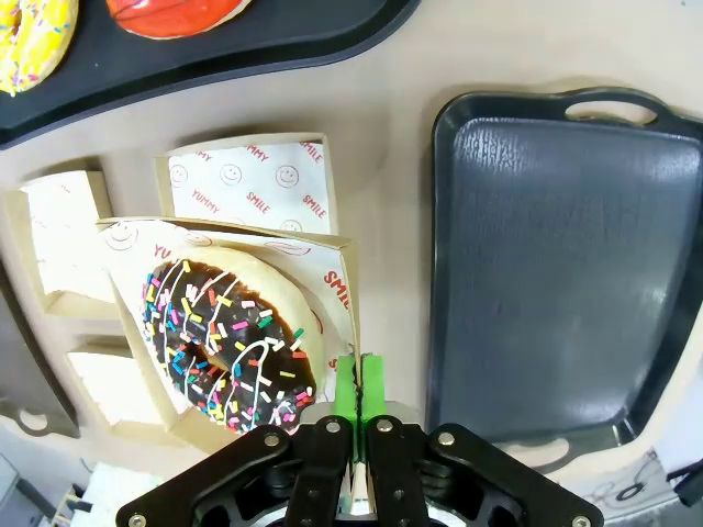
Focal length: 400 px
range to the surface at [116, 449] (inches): 19
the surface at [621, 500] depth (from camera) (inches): 76
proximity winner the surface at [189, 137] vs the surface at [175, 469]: surface at [189, 137]
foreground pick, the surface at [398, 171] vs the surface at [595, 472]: surface at [398, 171]
